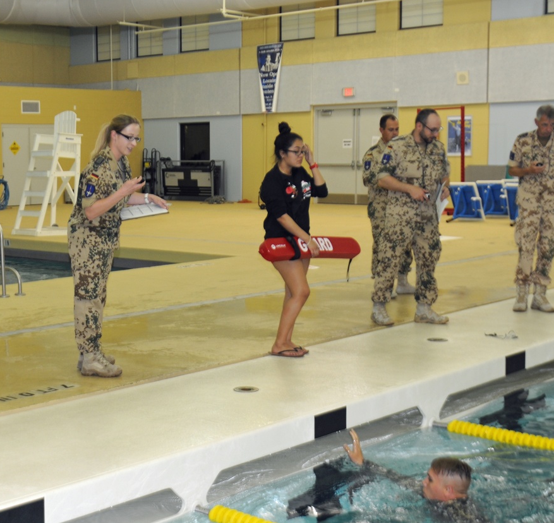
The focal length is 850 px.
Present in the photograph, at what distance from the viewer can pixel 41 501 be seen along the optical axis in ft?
10.2

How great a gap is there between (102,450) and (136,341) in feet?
7.72

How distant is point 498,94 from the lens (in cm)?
1873

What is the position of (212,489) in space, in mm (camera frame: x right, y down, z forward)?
(-299, 1059, 3927)

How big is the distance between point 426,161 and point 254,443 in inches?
115

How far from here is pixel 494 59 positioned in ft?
61.3

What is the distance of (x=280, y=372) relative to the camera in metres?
4.95

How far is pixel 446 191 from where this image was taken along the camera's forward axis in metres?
6.20

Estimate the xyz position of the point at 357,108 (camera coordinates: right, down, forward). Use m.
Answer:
(2.03, -3.85, 21.27)

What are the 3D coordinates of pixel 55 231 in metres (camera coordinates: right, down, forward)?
(-3.70, -0.50, 14.21)

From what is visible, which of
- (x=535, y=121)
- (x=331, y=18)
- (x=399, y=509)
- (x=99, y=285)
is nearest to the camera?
(x=399, y=509)

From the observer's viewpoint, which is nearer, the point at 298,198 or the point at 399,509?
the point at 399,509

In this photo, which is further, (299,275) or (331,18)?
(331,18)

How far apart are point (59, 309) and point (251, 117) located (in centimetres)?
1670

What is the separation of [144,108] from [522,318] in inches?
810

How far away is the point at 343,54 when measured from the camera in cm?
2117

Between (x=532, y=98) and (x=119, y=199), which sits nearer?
(x=119, y=199)

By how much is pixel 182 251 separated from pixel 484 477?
793cm

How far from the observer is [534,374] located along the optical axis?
575 centimetres

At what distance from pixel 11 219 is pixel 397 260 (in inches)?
529

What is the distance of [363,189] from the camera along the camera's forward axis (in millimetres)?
21604

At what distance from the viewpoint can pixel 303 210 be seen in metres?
5.11

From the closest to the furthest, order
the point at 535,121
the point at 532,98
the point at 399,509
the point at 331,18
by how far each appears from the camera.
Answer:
the point at 399,509 → the point at 535,121 → the point at 532,98 → the point at 331,18
